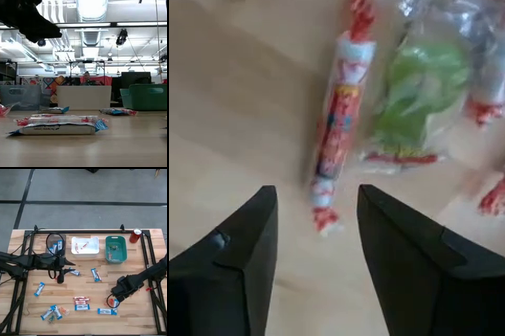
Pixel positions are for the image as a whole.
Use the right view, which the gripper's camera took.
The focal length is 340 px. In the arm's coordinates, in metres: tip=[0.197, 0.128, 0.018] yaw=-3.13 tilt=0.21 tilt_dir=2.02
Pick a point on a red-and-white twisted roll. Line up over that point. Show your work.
Red-and-white twisted roll: at (339, 126)
Spot straight below the gripper: (316, 164)
Error right in the image ≈ 0.007 m
Error up in the image ≈ 0.017 m
Image right, in the arm's axes = (cos(yaw), sin(yaw)) = (cos(-3.13), sin(-3.13)) = (-1.000, -0.012)
Image up, in the arm's axes = (-sin(yaw), cos(yaw)) = (0.012, -1.000)
Move = error right * image right + error up * image up = 0.007 * (-1.000, -0.012) + 0.017 * (0.012, -1.000) = (-0.007, -0.017) m
Target = tip + move = (0.197, 0.128) + (-0.007, -0.017) = (0.190, 0.111) m
Distance to move = sqrt((-0.007)^2 + (-0.017)^2) = 0.018 m
Already lined up (within 0.02 m)? 0.018 < 0.02, so yes
